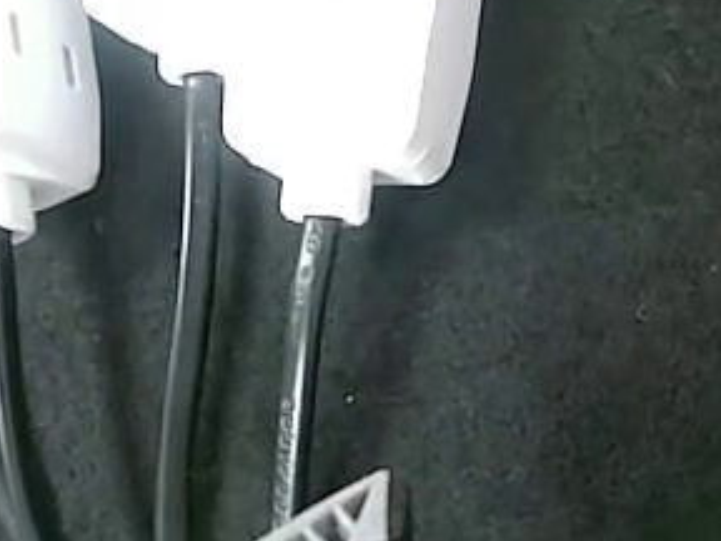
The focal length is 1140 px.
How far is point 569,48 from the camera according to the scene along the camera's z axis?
6.27 inches

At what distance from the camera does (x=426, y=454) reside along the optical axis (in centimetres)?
15.5

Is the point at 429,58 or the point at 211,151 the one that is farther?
the point at 211,151

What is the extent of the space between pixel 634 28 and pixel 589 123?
0.047 ft

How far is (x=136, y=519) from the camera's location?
6.78 inches

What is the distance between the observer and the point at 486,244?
15.8 cm

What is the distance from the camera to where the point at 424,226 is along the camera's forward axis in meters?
0.162

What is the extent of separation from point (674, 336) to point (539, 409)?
2.0 cm

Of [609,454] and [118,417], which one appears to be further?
[118,417]

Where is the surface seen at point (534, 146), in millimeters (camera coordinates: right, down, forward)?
(24, -17, 158)

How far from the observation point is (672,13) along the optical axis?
0.154m

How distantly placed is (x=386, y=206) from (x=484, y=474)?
0.041 meters

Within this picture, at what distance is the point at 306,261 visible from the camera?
0.504 feet

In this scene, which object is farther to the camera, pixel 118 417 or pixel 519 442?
pixel 118 417

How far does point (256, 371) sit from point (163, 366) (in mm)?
16

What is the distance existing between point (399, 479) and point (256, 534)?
0.023m

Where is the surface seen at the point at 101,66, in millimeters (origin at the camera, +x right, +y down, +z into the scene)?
(-42, -33, 192)

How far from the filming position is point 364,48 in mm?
151

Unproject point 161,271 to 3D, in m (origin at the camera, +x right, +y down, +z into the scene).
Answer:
(-0.031, 0.000, 0.180)

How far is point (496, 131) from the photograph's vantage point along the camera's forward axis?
0.161 m
